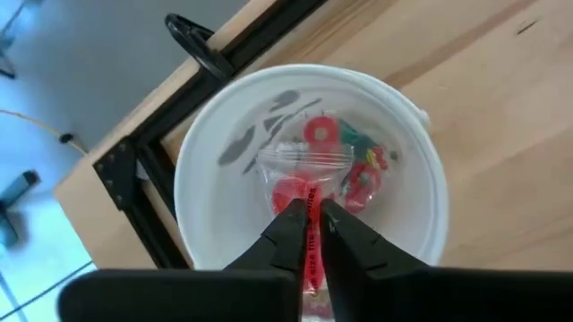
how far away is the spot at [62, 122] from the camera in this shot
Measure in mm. 1491 mm
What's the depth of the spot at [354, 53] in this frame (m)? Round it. 0.24 m
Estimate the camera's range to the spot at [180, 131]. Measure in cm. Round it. 30 cm
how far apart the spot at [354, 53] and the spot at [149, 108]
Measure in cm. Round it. 21 cm
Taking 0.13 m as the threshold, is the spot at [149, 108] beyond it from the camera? Yes
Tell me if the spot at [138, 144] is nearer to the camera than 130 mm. No
